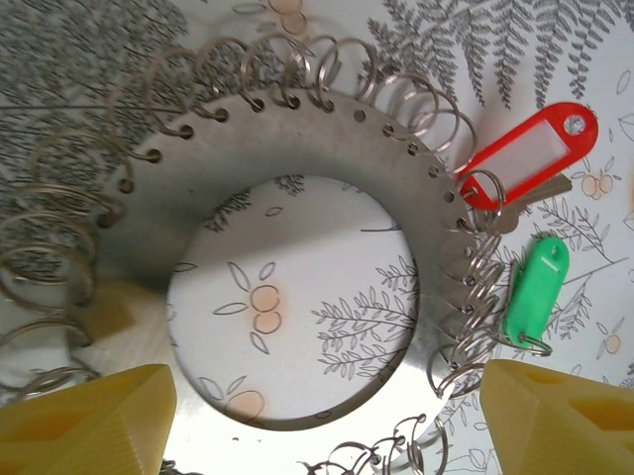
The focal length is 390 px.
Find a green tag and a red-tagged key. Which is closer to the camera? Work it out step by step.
Green tag: pixel (540, 281), depth ≈ 15.9 cm
Red-tagged key: pixel (560, 134), depth ≈ 13.2 cm
Comparison: 13.2 < 15.9
Answer: red-tagged key
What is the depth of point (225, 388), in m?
0.126
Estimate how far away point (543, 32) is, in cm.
15.6
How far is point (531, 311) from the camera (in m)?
0.158
